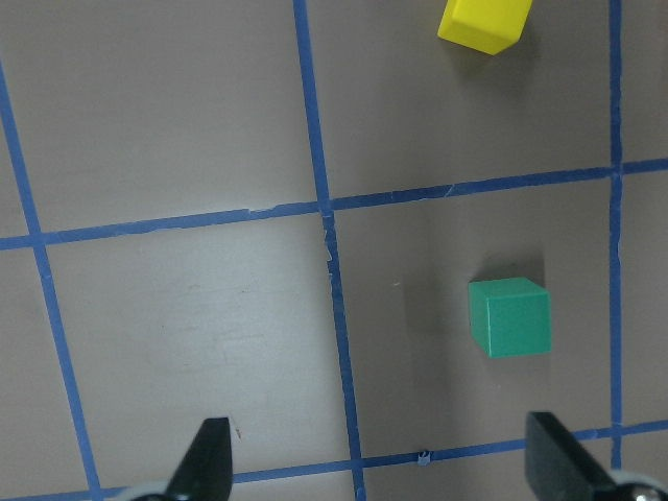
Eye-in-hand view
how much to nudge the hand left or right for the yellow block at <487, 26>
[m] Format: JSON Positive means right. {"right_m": 0.089}
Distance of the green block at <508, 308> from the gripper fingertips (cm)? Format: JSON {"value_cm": 24.0}
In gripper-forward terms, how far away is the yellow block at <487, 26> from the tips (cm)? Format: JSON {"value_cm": 19.4}
